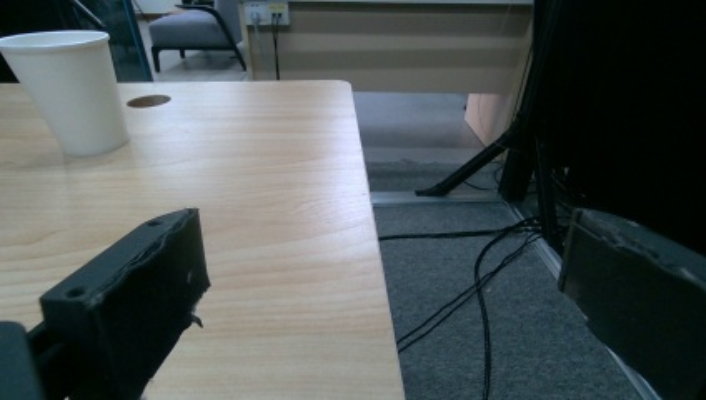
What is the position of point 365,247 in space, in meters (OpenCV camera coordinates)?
(0.009, 0.028, 0.215)

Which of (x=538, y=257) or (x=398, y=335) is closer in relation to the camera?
(x=398, y=335)

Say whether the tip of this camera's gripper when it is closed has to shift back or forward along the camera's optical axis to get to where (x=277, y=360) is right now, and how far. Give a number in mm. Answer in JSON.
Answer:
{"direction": "forward", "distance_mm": 42}

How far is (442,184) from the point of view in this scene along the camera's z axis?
1.46 m

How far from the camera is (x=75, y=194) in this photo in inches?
10.31

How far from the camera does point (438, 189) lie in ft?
4.78

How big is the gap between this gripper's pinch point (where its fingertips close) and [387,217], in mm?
1241

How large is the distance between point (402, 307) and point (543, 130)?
786 mm

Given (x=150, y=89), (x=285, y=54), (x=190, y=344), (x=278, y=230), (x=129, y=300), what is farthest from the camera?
(x=285, y=54)

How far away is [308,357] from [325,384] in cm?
1.4

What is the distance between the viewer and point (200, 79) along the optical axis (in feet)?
9.63

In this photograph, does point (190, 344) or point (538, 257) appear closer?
point (190, 344)

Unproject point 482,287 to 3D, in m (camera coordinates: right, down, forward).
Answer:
(0.385, 0.254, 1.059)

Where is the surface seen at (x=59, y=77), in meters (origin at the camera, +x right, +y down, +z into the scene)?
(-0.221, -0.093, 0.271)

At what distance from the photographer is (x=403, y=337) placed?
920 mm

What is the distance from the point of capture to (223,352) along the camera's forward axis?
0.16m

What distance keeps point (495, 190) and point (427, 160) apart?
369 millimetres

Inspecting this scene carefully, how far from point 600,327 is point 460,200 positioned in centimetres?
141.8

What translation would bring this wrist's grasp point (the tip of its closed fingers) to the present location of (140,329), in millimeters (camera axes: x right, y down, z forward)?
(-47, 15, -47)

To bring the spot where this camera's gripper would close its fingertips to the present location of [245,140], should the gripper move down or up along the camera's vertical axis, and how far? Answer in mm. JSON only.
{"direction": "up", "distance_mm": 65}

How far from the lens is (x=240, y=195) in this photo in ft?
0.86

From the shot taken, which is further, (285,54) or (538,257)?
(285,54)

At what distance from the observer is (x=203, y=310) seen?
0.577 ft

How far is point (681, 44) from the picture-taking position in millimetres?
764

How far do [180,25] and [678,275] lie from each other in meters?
3.52

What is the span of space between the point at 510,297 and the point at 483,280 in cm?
8.6

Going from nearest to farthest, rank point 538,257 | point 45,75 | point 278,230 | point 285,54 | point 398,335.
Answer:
point 278,230 → point 45,75 → point 398,335 → point 538,257 → point 285,54
